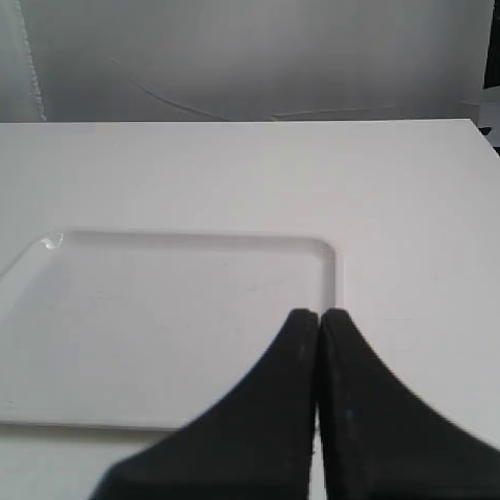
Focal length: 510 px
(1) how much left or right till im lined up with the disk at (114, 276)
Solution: not in view
